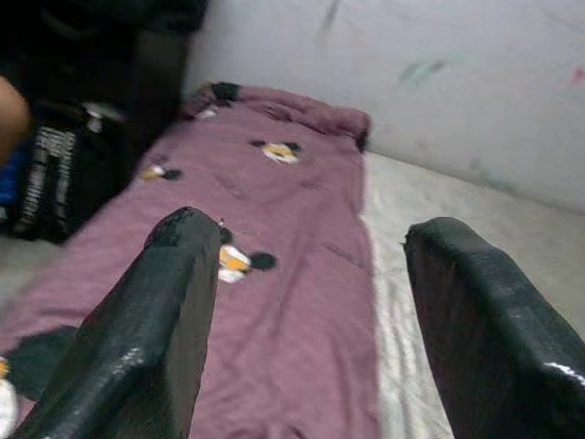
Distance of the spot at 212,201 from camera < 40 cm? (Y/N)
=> N.
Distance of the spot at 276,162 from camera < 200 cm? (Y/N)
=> Y.
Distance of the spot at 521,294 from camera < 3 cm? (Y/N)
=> N.
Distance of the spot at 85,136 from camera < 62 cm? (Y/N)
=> N.
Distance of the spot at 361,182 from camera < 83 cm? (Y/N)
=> N.
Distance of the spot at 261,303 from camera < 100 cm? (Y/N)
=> Y.
